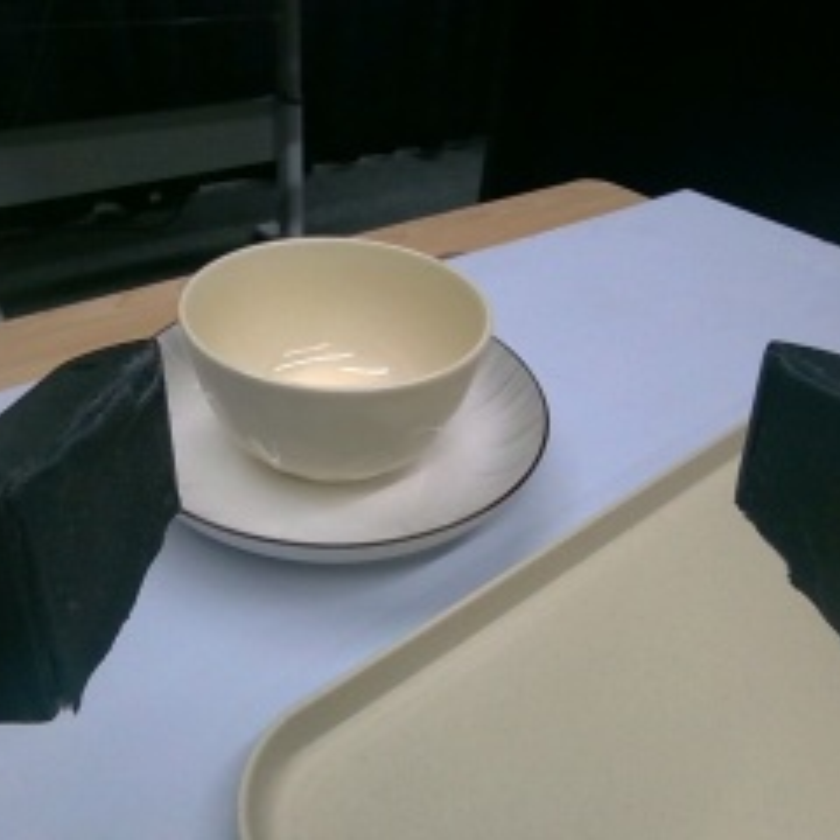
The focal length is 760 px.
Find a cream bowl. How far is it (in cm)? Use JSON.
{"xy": [337, 323], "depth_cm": 35.2}
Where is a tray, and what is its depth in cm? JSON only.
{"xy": [635, 698], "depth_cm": 24.3}
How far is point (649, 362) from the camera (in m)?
0.423
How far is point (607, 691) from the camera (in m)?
0.245
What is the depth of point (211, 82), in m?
1.847
